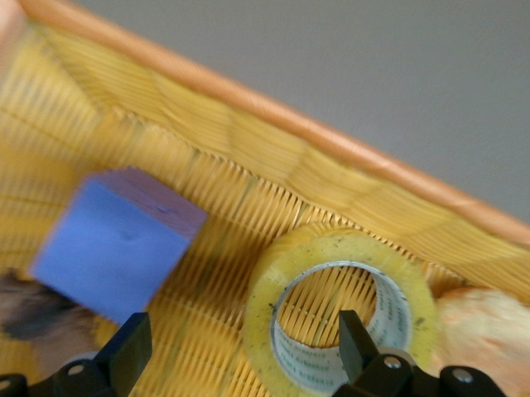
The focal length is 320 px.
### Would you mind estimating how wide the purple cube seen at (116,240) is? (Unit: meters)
Maybe 0.061 meters.

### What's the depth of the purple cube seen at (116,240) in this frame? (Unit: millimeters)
I'd estimate 163 millimeters.

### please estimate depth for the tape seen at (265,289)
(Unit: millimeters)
177 millimeters from the camera.

